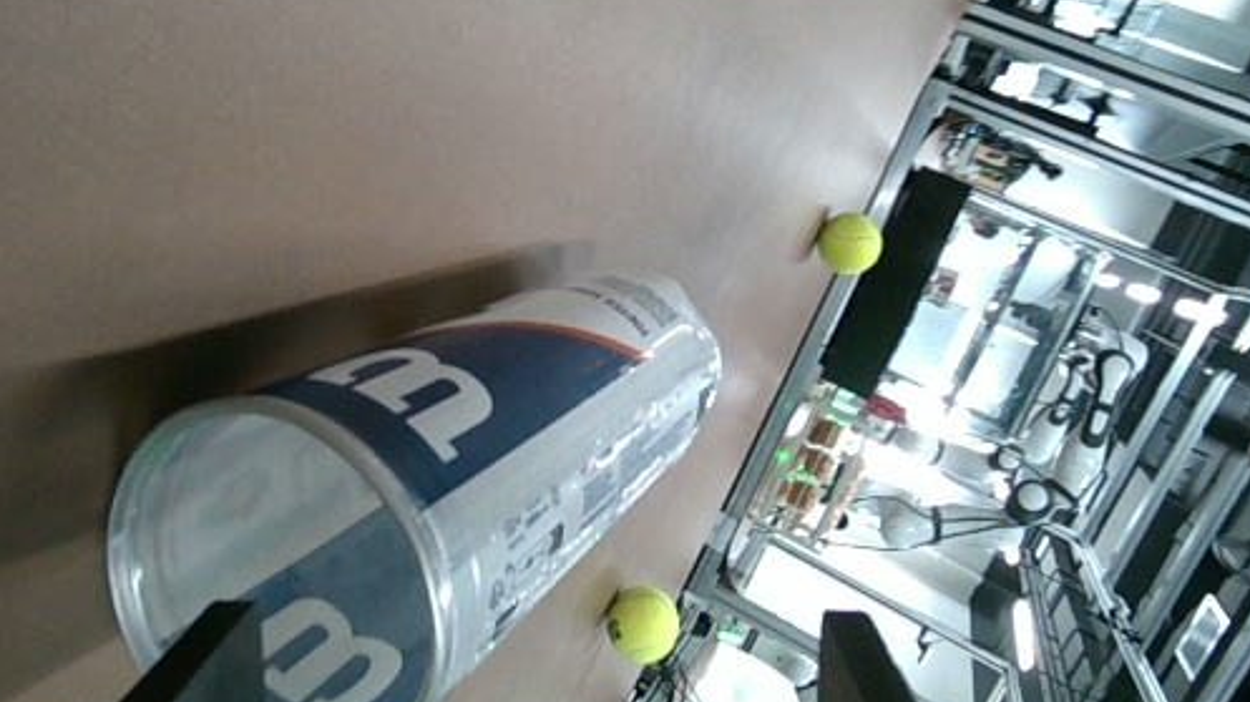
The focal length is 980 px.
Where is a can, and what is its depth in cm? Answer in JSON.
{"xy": [391, 499], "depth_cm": 16.8}
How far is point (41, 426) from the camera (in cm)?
16.2
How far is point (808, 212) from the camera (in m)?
0.91
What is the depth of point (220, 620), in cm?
14.3
